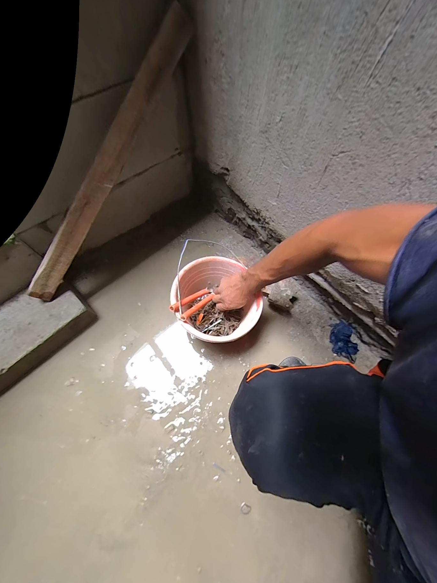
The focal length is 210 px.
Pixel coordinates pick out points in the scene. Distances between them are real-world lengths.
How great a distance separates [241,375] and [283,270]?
35.3cm

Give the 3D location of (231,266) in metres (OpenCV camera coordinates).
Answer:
(0.037, -0.066, 0.626)

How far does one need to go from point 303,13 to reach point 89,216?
1.860 feet

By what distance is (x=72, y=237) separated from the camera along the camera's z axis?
0.576 metres

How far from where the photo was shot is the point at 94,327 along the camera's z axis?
68.5 cm

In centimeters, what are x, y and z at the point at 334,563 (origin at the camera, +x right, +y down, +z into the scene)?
(26.0, 61.3, 44.2)

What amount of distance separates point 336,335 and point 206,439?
0.470 metres

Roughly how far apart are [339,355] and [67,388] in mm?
813

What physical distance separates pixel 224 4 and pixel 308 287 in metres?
0.661

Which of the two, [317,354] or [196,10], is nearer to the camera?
[196,10]

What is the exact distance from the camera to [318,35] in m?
0.342

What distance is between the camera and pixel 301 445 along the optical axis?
0.206 metres

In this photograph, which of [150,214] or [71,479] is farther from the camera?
[150,214]

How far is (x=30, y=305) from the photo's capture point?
0.629 meters

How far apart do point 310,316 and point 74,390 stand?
756 mm

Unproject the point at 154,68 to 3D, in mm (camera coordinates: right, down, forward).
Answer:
(-143, -490, 503)

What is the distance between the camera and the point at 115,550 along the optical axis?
44.2 centimetres

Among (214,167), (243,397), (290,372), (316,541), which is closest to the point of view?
(243,397)

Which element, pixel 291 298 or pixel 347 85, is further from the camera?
pixel 291 298

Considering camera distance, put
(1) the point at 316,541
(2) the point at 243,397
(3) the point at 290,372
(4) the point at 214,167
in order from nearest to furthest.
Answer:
(2) the point at 243,397 → (3) the point at 290,372 → (1) the point at 316,541 → (4) the point at 214,167

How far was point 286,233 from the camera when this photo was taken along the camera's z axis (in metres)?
0.621

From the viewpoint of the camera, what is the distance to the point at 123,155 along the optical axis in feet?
1.803

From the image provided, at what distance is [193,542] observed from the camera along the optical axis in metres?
0.450
